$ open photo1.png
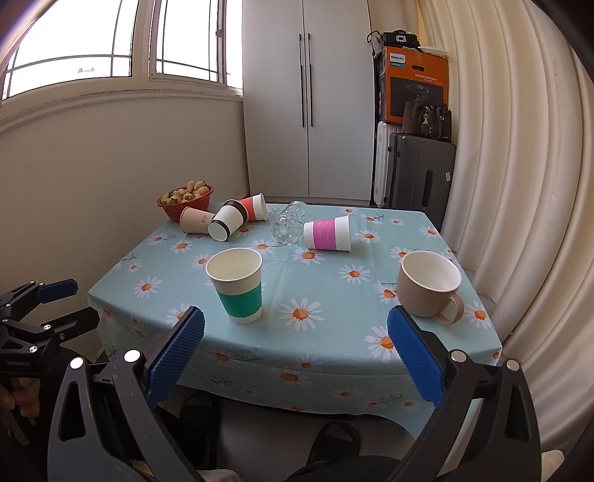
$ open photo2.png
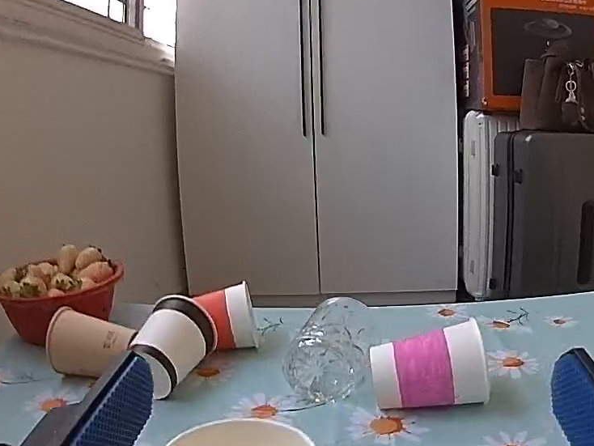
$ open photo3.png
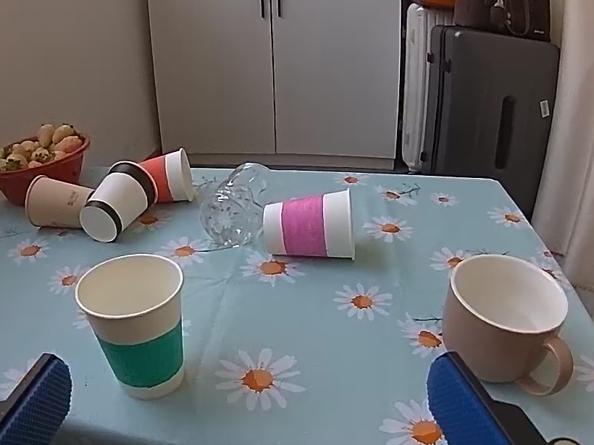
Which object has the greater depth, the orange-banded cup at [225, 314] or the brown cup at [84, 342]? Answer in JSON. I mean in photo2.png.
{"estimate": "orange-banded cup"}
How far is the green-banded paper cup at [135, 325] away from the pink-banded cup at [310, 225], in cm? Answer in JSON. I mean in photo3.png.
{"estimate_cm": 22.8}
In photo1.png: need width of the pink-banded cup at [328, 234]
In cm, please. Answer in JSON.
{"estimate_cm": 6.1}
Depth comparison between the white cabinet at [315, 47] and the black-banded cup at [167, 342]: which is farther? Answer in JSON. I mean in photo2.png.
{"estimate": "white cabinet"}
